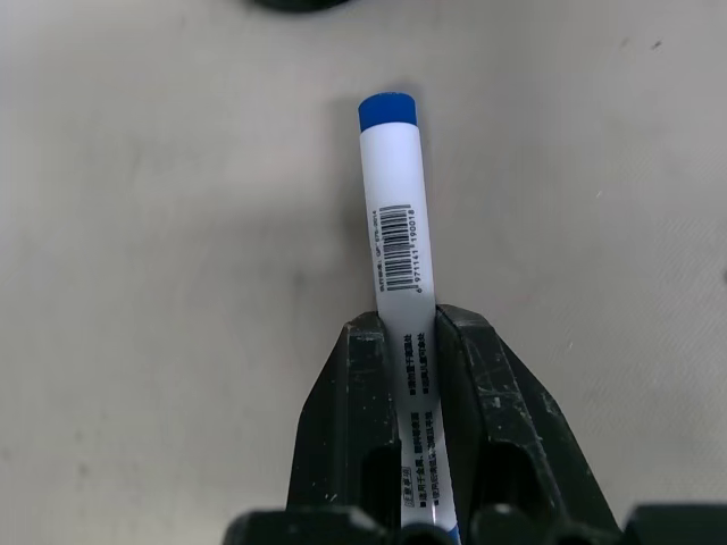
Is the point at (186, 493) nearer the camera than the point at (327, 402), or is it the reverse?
The point at (327, 402)

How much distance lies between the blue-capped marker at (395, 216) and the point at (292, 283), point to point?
~1.3 inches

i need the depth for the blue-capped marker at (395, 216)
~3.8 inches

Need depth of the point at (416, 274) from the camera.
~3.7 inches

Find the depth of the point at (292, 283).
~4.5 inches

